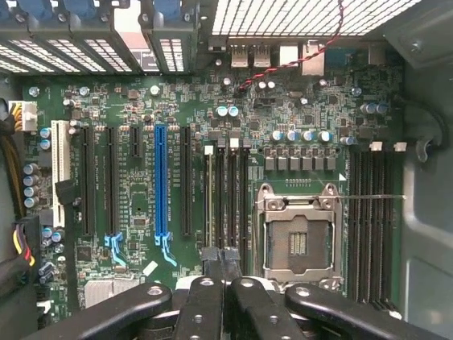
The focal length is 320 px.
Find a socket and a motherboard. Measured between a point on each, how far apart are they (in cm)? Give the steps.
Socket: pixel (295, 235), depth ≈ 26.9 cm
Motherboard: pixel (135, 114), depth ≈ 26.5 cm
Gap across the image ≈ 16.9 cm
Depth gap = 26.9 − 26.5 = 0.4 cm
Distance = √(gap across the image² + depth gap²) = √(16.9² + 0.4²) = 16.9 cm
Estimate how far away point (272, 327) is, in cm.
7.9
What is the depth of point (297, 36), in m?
0.229
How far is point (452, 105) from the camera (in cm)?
22.4
